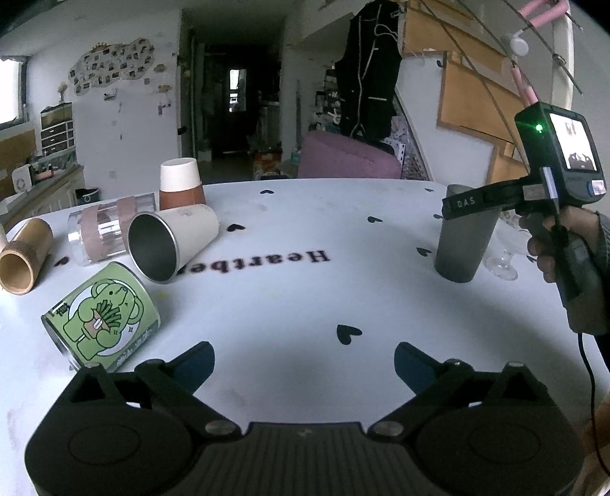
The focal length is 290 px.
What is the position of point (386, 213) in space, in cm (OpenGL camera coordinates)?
(14.4, 11.4, -47.9)

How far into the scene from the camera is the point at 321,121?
5.185 ft

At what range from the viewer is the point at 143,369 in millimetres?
85

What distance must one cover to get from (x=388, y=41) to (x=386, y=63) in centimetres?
9.1

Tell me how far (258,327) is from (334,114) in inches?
56.49

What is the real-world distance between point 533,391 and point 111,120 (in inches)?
115.76

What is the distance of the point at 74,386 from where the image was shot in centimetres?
6.5

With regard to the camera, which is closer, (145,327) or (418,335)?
(145,327)

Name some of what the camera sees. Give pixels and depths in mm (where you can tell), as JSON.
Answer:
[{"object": "cream steel-lined cup", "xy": [172, 239], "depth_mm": 252}, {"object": "brown-and-white paper cup", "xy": [181, 183], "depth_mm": 341}, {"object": "green can", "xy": [103, 317], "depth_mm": 156}, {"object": "bamboo tube", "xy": [23, 256]}, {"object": "dark grey cup", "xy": [463, 240], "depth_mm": 287}, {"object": "white table", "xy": [290, 298], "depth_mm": 281}]

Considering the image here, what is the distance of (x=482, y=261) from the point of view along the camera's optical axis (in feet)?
1.209

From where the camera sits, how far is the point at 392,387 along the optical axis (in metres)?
0.200

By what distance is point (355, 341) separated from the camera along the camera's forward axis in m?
0.239

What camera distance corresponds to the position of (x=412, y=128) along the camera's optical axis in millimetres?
789

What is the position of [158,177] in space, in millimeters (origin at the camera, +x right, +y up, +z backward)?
(-1376, 952, -2305)

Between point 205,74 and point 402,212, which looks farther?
point 205,74

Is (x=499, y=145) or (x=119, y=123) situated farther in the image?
(x=119, y=123)

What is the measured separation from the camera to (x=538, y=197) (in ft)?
0.511

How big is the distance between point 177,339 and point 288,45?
108.86 inches
